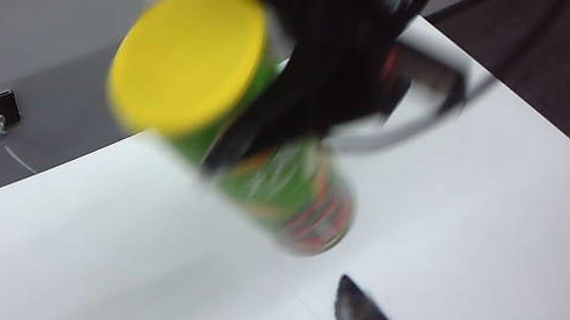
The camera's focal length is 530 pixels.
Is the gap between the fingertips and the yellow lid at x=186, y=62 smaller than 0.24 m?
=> yes
